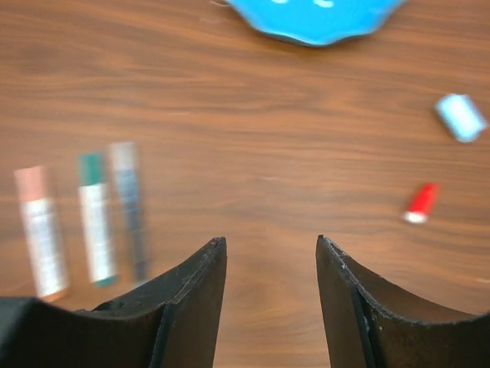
To crop the red cap @ [421, 202] out of the photo while keeping the light blue cap @ [459, 116], which edge should you trim from: top or bottom?
Answer: Bottom
If the picture were flipped upside down, would the red cap @ [421, 202] be above the light blue cap @ [459, 116]?
Answer: Yes
